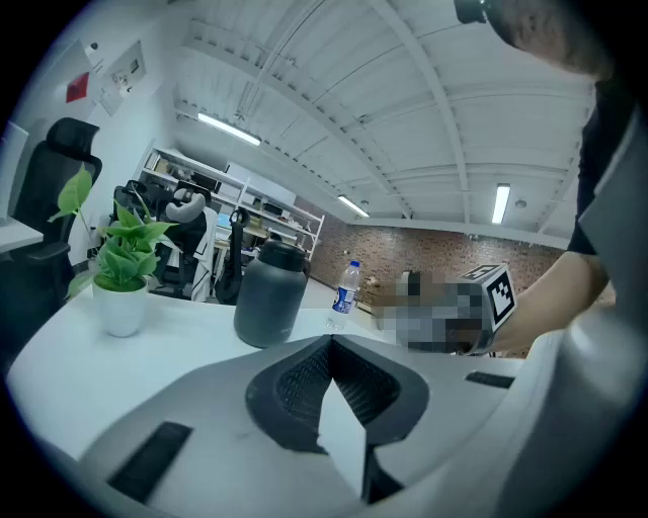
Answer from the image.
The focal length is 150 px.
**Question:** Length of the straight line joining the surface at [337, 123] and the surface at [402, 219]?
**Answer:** Looks like 2.951 m.

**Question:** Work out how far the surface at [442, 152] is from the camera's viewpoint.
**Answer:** I'd estimate 1.665 m.

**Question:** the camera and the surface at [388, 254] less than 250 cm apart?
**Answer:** no

